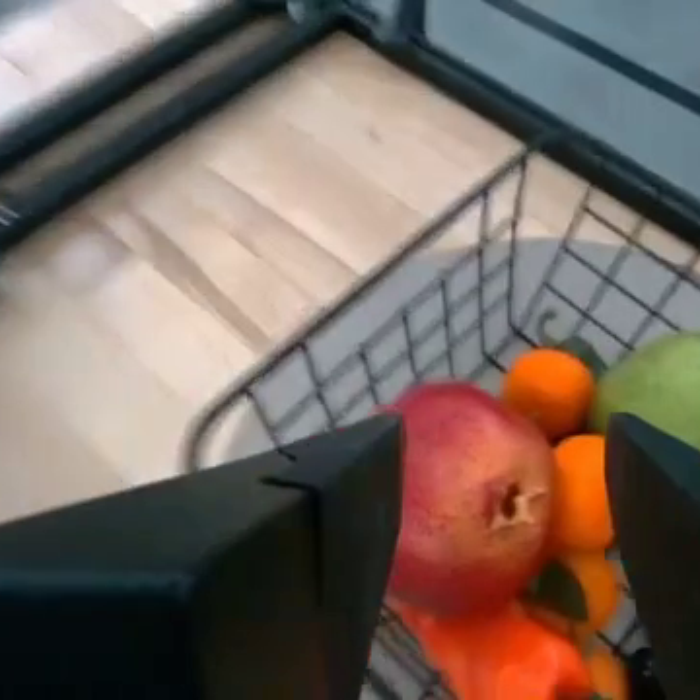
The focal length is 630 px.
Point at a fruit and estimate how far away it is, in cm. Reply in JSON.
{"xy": [479, 463], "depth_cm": 19.5}
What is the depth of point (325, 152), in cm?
44.7
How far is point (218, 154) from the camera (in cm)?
44.2
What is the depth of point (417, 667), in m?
0.29
